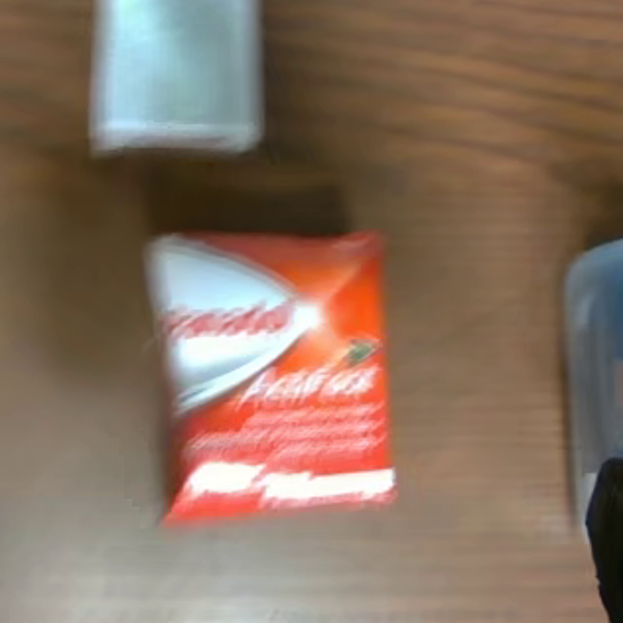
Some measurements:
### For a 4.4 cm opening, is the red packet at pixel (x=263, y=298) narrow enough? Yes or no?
No.

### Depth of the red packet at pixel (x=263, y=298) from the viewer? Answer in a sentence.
From where the picture was taken, the red packet at pixel (x=263, y=298) is about 19 cm away.

